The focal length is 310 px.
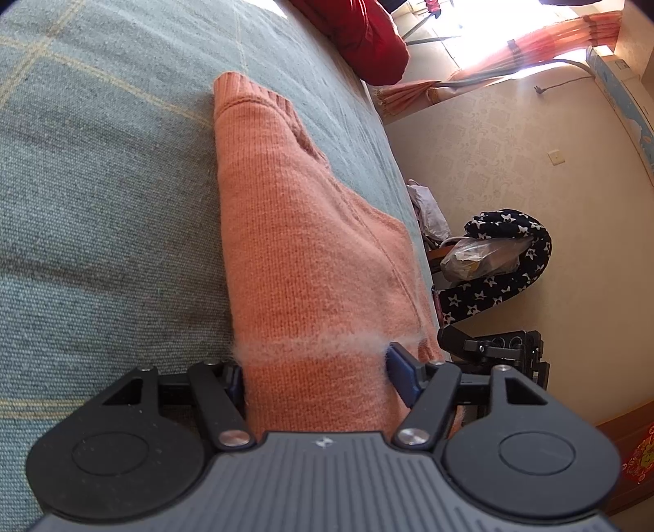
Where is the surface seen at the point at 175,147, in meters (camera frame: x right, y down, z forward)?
(-0.077, -0.067, 0.135)

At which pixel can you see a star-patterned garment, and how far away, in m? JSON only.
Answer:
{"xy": [537, 253], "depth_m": 0.975}

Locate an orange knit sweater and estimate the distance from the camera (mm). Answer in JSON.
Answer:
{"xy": [302, 246], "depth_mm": 119}

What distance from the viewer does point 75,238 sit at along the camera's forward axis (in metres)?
0.082

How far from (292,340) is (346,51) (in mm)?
811

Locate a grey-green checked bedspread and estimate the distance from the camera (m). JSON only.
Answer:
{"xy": [101, 163], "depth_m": 0.096}

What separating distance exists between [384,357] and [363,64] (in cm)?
82.2

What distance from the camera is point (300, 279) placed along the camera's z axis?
0.374 ft

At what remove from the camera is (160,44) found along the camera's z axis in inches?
5.31

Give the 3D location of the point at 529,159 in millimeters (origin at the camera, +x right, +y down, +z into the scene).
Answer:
(1146, -649, 1323)

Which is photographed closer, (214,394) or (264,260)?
(214,394)

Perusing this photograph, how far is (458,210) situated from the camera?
5.057ft

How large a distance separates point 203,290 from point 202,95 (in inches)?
5.05

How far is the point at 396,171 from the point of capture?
66.8 cm

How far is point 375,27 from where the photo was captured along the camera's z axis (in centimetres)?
61.9

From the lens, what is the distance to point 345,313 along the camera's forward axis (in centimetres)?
12.0

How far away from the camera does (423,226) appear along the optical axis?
1200 mm

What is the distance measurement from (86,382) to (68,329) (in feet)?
0.061

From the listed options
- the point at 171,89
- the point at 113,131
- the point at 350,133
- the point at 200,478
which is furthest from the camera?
the point at 350,133

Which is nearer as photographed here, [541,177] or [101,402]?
[101,402]
